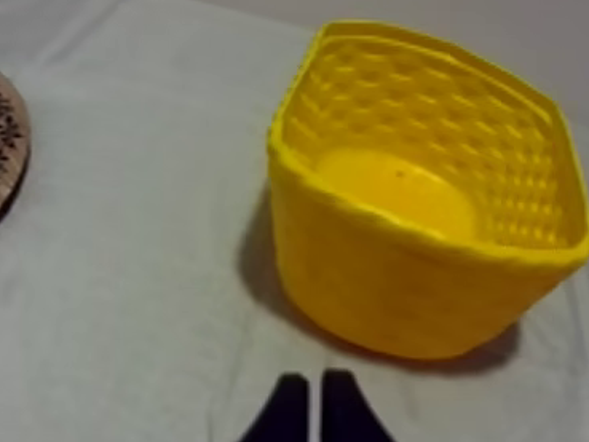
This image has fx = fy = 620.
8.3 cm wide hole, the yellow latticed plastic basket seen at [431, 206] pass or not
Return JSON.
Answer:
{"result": false}
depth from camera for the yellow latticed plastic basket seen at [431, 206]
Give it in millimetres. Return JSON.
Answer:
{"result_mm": 459}
